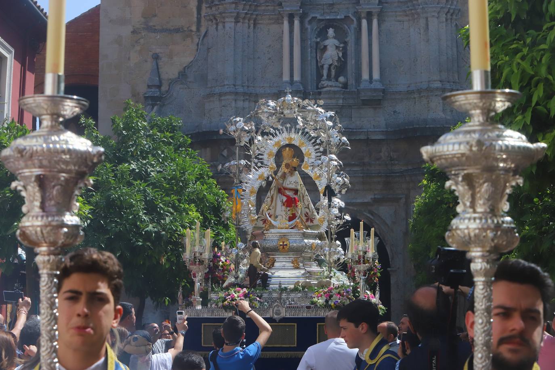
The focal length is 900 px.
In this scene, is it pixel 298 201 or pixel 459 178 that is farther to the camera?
pixel 298 201

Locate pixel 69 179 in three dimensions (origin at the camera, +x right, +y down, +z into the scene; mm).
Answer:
(-815, -23, 3521)

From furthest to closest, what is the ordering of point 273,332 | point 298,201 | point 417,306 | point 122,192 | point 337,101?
point 337,101 > point 122,192 > point 298,201 > point 273,332 > point 417,306

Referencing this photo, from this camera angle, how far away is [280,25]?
31.6m

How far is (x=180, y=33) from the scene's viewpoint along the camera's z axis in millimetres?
33438

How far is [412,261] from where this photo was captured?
28188mm

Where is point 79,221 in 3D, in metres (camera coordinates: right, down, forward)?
(-0.80, 0.15, 3.65)

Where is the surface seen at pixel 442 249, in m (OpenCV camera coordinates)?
(0.86, 0.34, 4.69)

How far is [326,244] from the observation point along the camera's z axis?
15750mm

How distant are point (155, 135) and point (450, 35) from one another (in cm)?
1130

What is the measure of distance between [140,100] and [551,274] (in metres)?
23.8

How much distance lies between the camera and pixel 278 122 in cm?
1611

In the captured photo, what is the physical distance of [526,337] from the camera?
3898 millimetres

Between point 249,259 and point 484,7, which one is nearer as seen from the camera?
point 484,7

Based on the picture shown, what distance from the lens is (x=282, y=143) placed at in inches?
634

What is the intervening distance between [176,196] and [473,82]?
2111 centimetres

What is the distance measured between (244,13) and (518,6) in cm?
2126

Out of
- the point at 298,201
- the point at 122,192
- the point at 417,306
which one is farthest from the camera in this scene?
the point at 122,192

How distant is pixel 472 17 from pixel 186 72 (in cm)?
2884

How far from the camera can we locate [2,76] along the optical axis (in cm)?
2441

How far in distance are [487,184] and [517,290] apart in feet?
2.62

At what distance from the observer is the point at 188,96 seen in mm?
31859

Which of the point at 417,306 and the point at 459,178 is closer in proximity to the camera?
the point at 459,178
